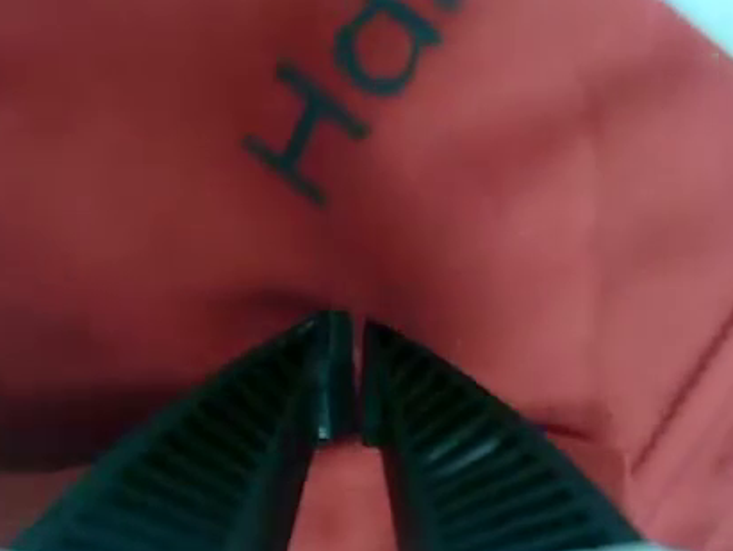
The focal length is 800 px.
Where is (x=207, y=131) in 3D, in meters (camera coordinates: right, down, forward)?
(-0.025, -0.023, 0.128)

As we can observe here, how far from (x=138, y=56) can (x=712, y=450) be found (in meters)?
0.12

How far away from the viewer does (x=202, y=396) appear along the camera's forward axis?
0.11m

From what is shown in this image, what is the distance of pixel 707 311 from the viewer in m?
0.14

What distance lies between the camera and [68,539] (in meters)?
0.09

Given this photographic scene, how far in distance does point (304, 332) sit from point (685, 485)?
77mm

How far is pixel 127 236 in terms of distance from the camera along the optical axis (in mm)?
132

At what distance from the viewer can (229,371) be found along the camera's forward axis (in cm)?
11.4

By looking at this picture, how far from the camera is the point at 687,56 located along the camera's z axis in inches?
5.03

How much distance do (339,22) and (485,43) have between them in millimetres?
23

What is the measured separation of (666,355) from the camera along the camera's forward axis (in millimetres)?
140

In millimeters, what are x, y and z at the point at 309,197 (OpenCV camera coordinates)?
(-9, -13, 131)

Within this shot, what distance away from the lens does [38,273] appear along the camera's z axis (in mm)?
134

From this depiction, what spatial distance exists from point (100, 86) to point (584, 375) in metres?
0.09

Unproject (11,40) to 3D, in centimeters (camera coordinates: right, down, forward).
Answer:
(-5.4, -3.6, 12.3)

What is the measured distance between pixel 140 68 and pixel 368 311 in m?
0.05

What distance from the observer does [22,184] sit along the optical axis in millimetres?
129
